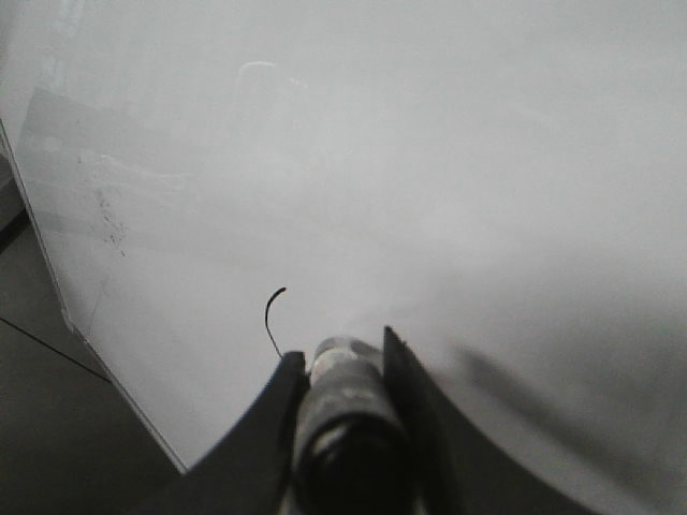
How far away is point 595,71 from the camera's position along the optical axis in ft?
0.349

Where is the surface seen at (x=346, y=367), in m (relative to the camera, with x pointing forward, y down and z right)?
(0.102, 0.024, 0.001)

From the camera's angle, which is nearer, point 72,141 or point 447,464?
point 447,464

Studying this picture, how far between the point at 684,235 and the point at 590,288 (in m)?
0.024

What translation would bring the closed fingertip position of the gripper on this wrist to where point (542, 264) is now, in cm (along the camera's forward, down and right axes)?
(1.5, -2.7, 4.7)

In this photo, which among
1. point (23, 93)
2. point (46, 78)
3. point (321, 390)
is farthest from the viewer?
point (23, 93)

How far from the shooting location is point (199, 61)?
223mm

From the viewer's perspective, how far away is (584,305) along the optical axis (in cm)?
12.6

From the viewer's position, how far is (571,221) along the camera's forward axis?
12.1 centimetres

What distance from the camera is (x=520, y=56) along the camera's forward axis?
118 mm

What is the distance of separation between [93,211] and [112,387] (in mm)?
572

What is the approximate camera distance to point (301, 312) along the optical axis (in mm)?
233

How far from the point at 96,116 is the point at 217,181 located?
148mm

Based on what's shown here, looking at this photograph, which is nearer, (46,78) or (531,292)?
(531,292)

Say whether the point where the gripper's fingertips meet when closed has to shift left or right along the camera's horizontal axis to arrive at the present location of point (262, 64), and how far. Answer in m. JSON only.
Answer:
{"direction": "left", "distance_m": 0.031}

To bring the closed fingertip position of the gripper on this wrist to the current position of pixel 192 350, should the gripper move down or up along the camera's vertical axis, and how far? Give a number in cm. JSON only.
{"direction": "down", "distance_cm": 4.1}

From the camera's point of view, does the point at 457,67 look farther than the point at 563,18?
Yes

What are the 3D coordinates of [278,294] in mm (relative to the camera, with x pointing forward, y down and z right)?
(243, 23, -28)

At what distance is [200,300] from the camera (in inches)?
12.69

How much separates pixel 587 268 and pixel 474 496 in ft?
0.251

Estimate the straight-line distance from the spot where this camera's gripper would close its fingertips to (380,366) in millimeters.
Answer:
75

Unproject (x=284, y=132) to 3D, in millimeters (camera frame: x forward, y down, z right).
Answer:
(195, -41, -20)

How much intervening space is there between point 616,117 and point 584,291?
0.041 meters

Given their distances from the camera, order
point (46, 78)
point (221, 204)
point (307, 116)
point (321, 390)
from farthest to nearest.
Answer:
point (46, 78)
point (221, 204)
point (307, 116)
point (321, 390)

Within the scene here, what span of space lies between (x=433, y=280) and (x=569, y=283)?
44mm

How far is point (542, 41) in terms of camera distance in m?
0.113

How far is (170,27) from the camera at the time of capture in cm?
23.1
